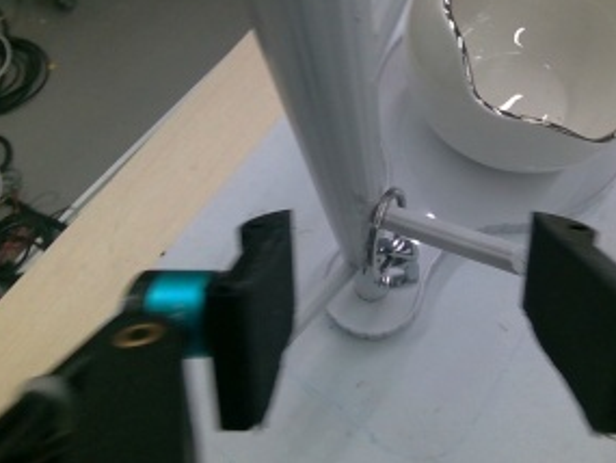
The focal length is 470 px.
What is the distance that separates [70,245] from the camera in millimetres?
344

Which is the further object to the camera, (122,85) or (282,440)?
(122,85)

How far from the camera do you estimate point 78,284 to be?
0.332m

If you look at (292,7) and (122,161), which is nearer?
(292,7)

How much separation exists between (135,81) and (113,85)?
54mm

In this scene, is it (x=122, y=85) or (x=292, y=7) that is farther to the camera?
(x=122, y=85)

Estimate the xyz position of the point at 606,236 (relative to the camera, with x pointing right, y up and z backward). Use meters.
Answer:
(0.180, -0.003, -0.262)

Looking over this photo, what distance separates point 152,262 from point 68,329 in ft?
0.218

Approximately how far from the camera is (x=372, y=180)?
0.126 meters

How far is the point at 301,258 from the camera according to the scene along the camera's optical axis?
11.45 inches

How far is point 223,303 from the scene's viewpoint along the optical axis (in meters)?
0.078

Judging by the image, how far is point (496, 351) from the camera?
25.5 centimetres

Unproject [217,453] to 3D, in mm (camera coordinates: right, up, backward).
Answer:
(-49, -122, -266)

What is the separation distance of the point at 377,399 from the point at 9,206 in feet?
3.682

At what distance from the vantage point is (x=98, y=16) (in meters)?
1.269

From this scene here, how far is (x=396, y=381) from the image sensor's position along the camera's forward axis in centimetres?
26.0

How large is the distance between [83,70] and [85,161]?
25.6 cm
